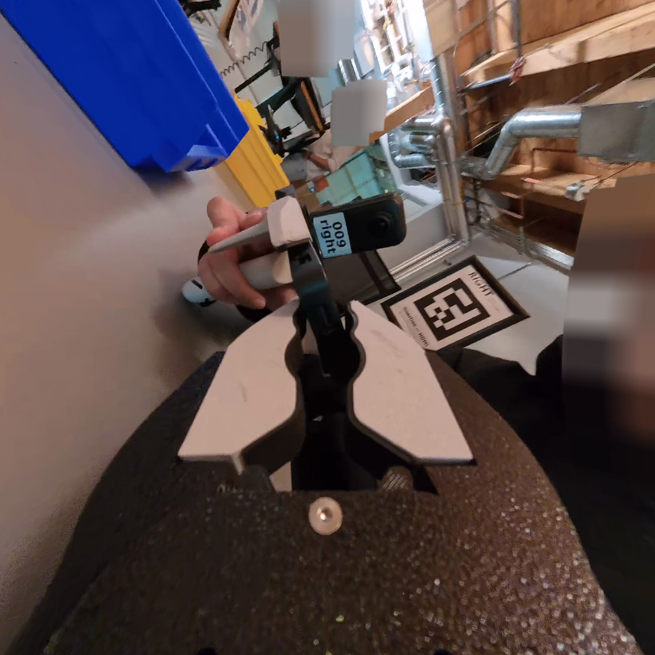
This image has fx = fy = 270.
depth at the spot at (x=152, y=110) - 23.2 cm
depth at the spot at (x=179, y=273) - 25.0 cm
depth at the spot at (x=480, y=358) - 43.1 cm
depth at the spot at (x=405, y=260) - 439.0 cm
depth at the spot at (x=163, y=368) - 18.0 cm
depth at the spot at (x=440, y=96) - 311.8 cm
